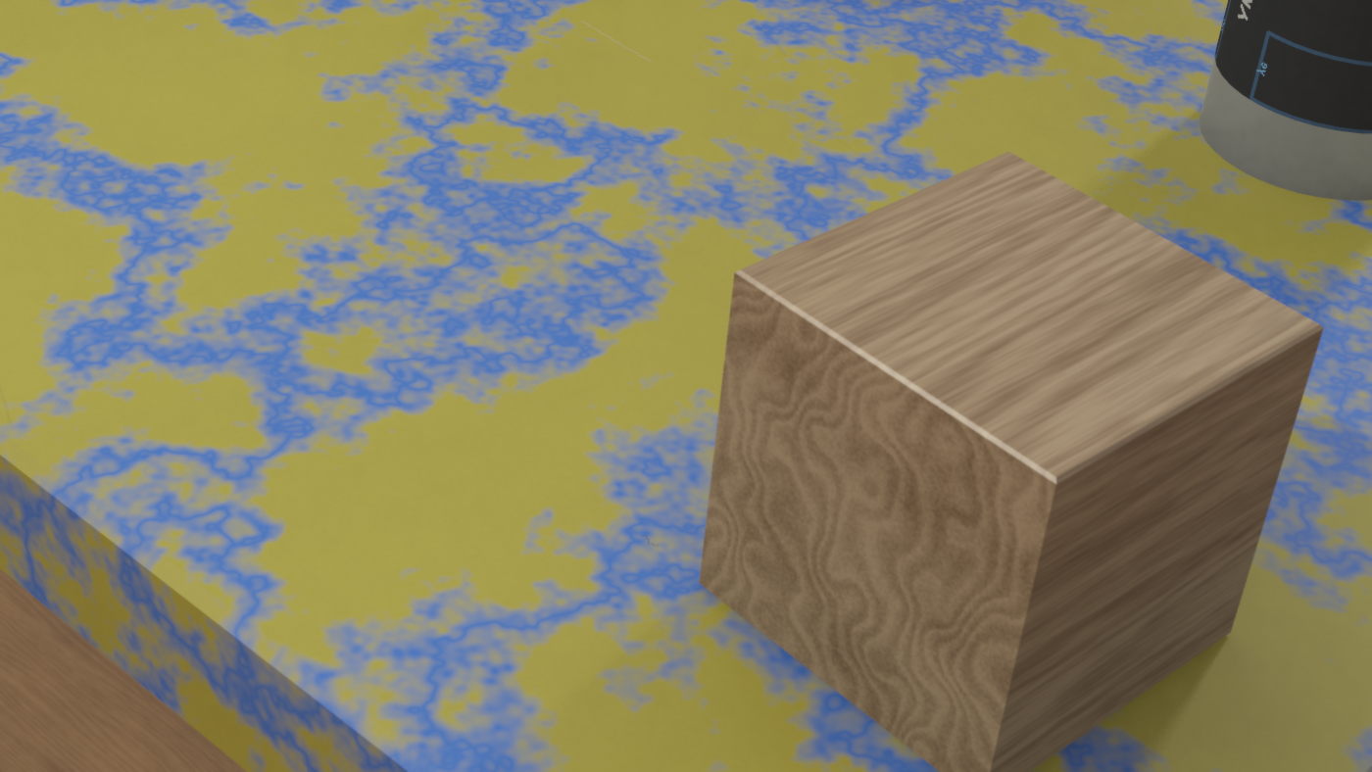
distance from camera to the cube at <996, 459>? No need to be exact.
about 27 centimetres
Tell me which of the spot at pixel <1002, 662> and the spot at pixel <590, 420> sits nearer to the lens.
the spot at pixel <1002, 662>
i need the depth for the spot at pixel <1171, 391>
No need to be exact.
about 28 centimetres
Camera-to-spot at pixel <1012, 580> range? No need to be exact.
about 27 centimetres
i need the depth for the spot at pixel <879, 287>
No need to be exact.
about 29 centimetres
